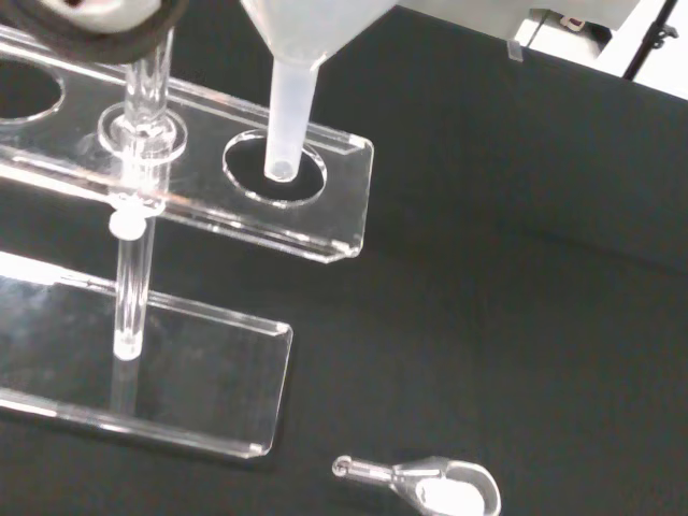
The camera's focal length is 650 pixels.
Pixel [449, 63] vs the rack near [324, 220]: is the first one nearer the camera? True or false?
False.

